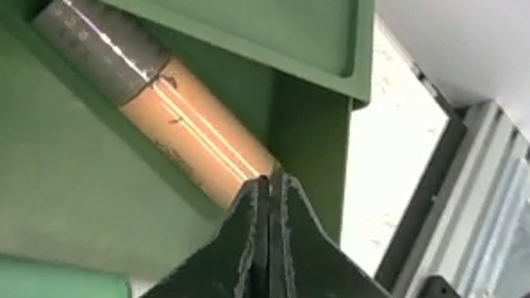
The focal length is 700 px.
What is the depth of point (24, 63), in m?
0.26
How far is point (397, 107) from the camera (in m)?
0.62
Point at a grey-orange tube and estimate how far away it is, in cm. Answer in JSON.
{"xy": [102, 40], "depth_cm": 25.7}
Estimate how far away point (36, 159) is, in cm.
25.8
